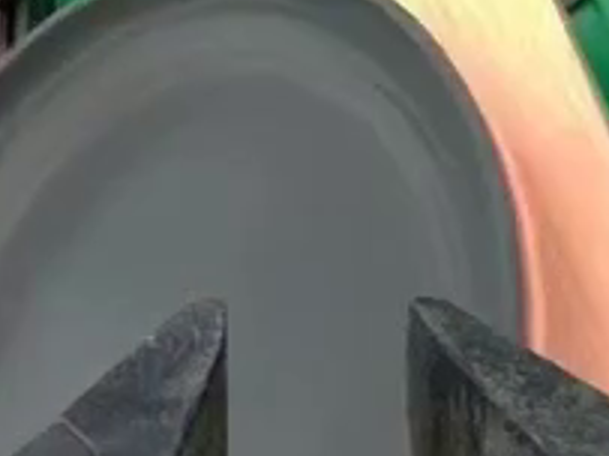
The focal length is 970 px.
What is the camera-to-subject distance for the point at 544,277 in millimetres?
197

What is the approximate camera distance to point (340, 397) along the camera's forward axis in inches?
8.20

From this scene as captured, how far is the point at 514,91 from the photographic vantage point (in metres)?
0.211

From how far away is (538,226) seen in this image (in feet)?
0.657

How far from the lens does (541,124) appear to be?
8.09 inches

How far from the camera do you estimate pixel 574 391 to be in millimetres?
83

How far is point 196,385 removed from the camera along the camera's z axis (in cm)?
8.2

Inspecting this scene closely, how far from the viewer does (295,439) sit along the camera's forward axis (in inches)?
8.33
